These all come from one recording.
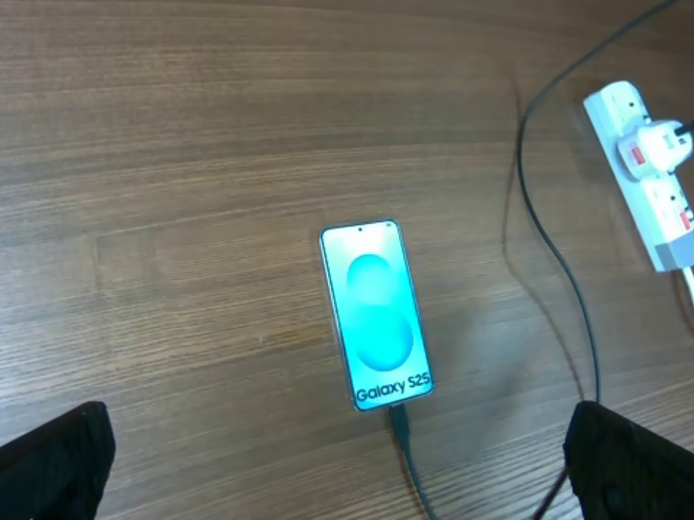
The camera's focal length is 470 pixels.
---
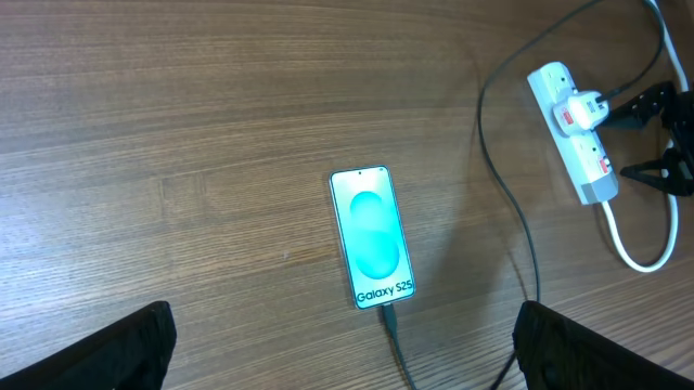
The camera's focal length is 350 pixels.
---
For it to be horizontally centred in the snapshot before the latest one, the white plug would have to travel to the left.
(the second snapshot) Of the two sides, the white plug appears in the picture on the right.
